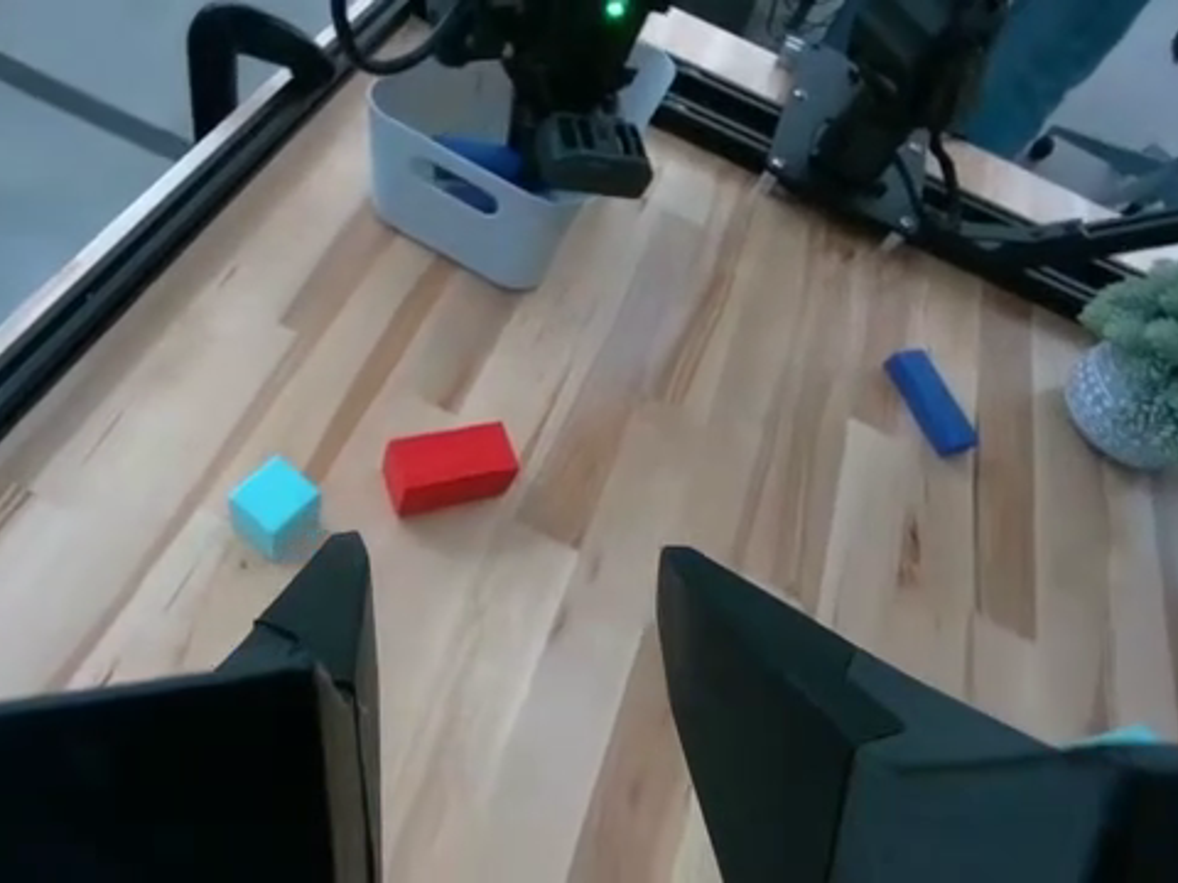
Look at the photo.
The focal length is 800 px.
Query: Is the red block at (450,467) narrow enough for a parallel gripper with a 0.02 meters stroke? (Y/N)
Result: N
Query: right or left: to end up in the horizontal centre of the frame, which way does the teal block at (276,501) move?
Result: Right
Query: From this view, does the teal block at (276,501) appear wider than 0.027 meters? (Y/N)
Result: Y
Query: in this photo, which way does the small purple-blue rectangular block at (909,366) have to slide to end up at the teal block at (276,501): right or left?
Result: Left
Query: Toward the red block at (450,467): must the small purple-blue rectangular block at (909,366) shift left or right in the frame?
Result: Left
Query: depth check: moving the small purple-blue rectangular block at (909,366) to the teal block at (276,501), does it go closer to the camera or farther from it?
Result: Closer
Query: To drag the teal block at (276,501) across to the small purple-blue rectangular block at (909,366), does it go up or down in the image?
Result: Up
